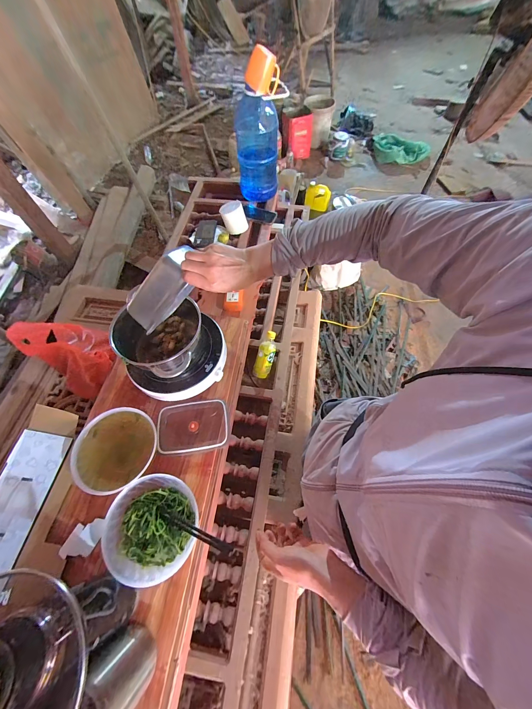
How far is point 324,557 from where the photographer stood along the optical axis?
14.42 inches

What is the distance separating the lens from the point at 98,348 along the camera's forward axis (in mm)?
855

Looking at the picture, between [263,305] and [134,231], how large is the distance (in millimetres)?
1659

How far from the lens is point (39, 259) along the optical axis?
5.676 ft

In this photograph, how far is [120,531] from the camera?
53.8cm

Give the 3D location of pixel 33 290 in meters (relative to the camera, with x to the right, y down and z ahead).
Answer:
(-1.549, -0.427, 1.751)

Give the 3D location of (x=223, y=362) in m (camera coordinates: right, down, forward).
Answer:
(-0.113, 0.022, 0.706)

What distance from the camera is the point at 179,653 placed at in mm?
498

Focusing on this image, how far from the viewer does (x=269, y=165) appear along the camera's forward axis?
106.4cm

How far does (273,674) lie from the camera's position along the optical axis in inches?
24.07

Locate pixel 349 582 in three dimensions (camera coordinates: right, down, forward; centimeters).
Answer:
(10.8, 29.7, 34.3)

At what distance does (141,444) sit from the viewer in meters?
0.645

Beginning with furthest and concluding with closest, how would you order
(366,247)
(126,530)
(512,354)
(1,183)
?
(1,183) → (126,530) → (366,247) → (512,354)

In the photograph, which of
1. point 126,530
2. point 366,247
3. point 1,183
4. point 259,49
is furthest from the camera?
point 1,183

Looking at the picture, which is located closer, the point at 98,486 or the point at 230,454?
the point at 98,486

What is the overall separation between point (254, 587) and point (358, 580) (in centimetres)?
42.8

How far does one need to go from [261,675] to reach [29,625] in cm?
60.5

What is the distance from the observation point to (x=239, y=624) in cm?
60.6

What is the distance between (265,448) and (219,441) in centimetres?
19.5

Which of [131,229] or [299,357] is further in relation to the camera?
[131,229]

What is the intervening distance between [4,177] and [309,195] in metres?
1.754

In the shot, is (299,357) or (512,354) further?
(299,357)

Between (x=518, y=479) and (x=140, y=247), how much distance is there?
7.661 feet
